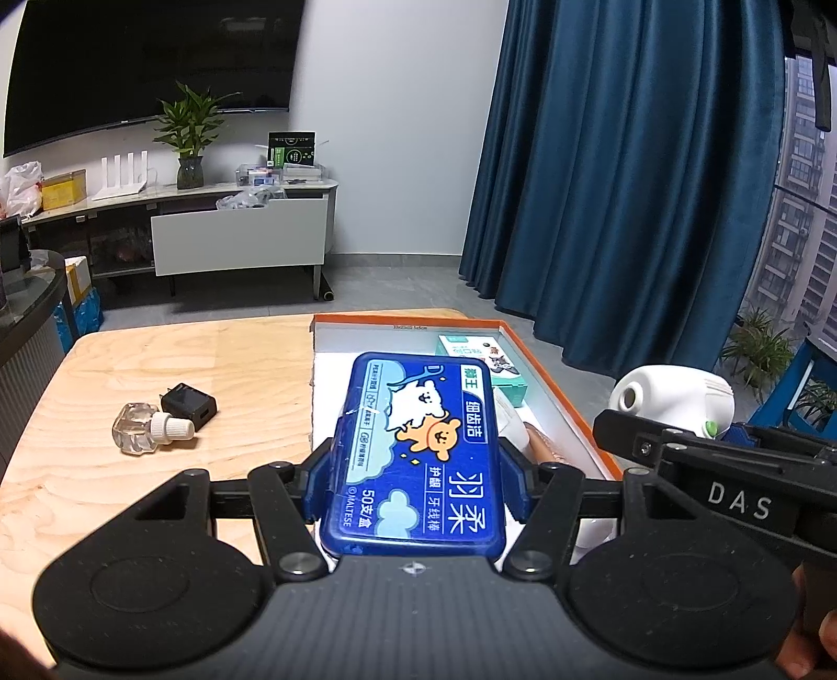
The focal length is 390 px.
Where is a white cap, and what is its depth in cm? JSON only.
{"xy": [178, 429], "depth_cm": 27.9}
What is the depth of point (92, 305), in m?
1.01
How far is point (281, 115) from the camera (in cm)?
133.4
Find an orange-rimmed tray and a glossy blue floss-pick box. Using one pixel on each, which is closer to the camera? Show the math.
Orange-rimmed tray: pixel (544, 394), depth: about 37.7 cm
Glossy blue floss-pick box: pixel (419, 455), depth: about 12.7 cm
Compare the depths: 12.7 < 37.7
Closer to the camera: glossy blue floss-pick box
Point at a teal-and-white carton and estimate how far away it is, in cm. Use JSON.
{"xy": [506, 364], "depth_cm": 41.4}
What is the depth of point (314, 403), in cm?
36.7
